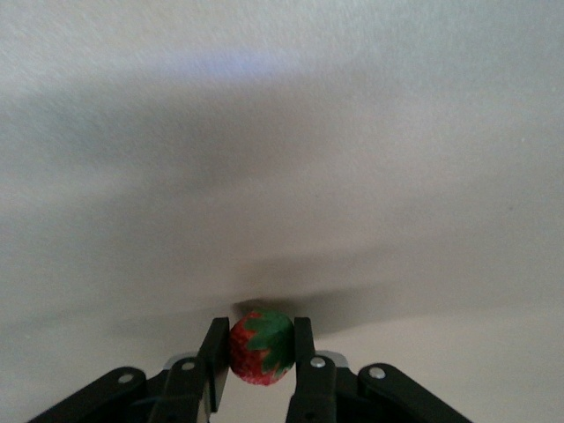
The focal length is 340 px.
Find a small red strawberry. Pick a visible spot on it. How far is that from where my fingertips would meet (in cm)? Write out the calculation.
Where the fingertips would meet: at (261, 337), depth ≈ 16.4 cm
Small red strawberry: at (261, 347), depth ≈ 13.7 cm
Ahead = object depth − fingertip depth = 13.7 − 16.4 = -2.7 cm
Right of the fingertips ≈ 0.2 cm
Down from the fingertips ≈ -0.5 cm
Distance = √(ahead² + right² + down²) = √((-2.7)² + 0.2² + (-0.5)²) = 2.8 cm
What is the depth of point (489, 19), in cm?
11.1
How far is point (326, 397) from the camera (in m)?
0.092
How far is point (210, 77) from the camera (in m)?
0.116
